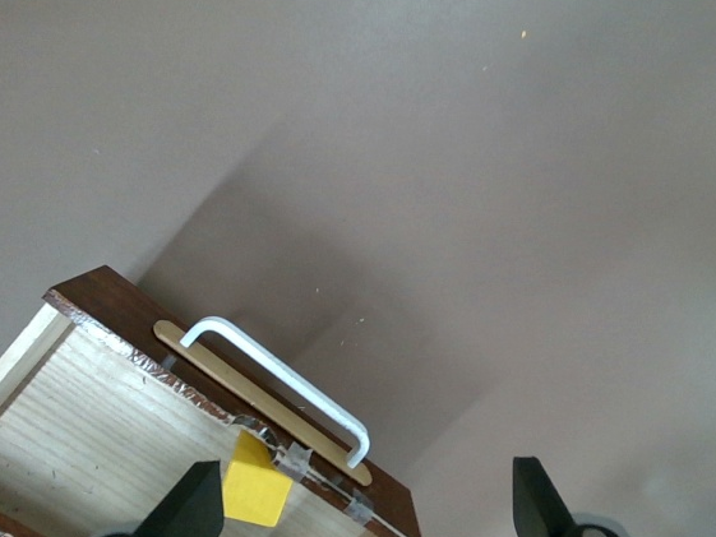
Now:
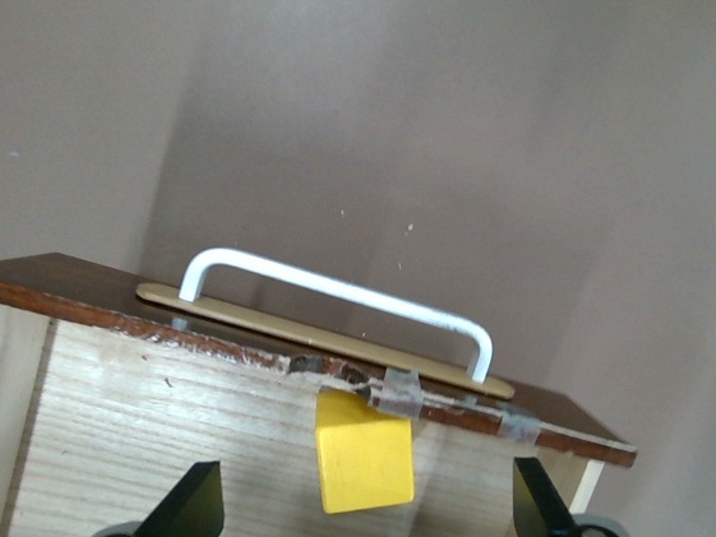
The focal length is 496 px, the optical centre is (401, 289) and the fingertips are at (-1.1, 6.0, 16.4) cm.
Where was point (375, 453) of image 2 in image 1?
[263, 489]
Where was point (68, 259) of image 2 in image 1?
[113, 276]
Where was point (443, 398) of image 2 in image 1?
[319, 475]
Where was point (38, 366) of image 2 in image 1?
[60, 336]
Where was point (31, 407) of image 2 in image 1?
[42, 360]
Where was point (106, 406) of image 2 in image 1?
[94, 379]
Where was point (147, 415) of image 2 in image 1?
[119, 395]
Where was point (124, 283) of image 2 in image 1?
[147, 315]
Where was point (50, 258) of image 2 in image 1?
[102, 273]
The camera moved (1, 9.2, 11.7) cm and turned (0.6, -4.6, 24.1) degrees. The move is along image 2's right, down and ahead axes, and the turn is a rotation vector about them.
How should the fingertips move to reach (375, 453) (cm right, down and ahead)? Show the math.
Match in image 1: (263, 489)
Lens distortion: small
Without the rotation = (263, 489) rotated by (-0.6, 4.6, -24.1) degrees = (397, 523)
Disparity in y = 523 - 453 = 70 px
Pixels from centre = 523 - 289 = 234 px
Depth = (focal length * move down - pixels from centre * move ahead) / disparity = (496 * 9.2 - 234 * 11.7) / 70 = (4563.2 - 2737.8) / 70 = 1825.4 / 70 = 26.1 cm
Right of the camera = (x - centre x) * depth / focal length = (375 - 401) * 26.1 / 496 = -1.4 cm
Down from the camera = (y - centre y) * depth / focal length = (453 - 289) * 26.1 / 496 = 8.6 cm
Offset = (right, down, depth) - fingertips = (-1.4, 8.6, 26.1) - (-1.1, 6.0, 16.4) = (-0.3, 2.6, 9.7) cm
Would closing now pinch that exact spot? no
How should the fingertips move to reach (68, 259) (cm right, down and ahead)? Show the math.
Match in image 1: (113, 276)
Lens distortion: small
Without the rotation = (113, 276) rotated by (-0.6, 4.6, -24.1) degrees = (182, 387)
Disparity in y = 387 - 259 = 128 px
Pixels from centre = 387 - 289 = 98 px
Depth = (focal length * move down - pixels from centre * move ahead) / disparity = (496 * 9.2 - 98 * 11.7) / 128 = (4563.2 - 1146.6) / 128 = 3416.6 / 128 = 26.7 cm
Right of the camera ~ -18.2 cm
Down from the camera ~ -1.6 cm
Offset = (right, down, depth) - fingertips = (-18.2, -1.6, 26.7) - (-1.1, 6.0, 16.4) = (-17.1, -7.6, 10.3) cm
Would closing now pinch that exact spot? no
